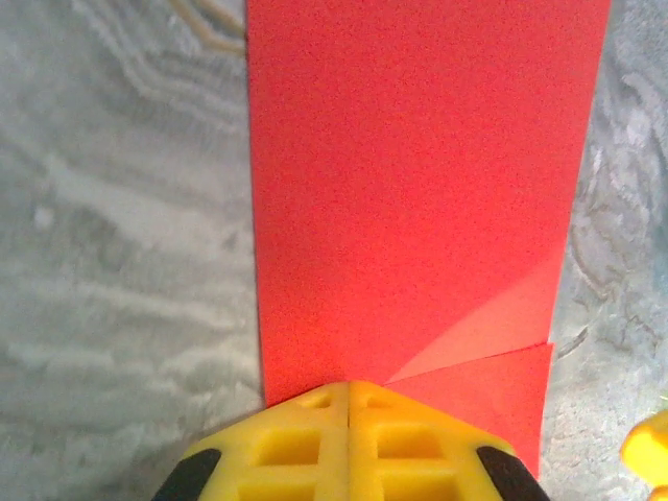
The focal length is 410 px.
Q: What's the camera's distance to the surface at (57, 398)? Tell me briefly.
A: 6.1 centimeters.
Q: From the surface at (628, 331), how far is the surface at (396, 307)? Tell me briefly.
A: Around 16.4 centimeters, point to point.
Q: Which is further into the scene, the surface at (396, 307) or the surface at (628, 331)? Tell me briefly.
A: The surface at (628, 331) is deeper.
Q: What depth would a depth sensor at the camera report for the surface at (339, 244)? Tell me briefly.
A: About 8.6 centimeters from the camera.
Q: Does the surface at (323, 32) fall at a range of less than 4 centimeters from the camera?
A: no
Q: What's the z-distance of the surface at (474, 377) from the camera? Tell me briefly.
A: The surface at (474, 377) sits about 12.3 centimeters away.
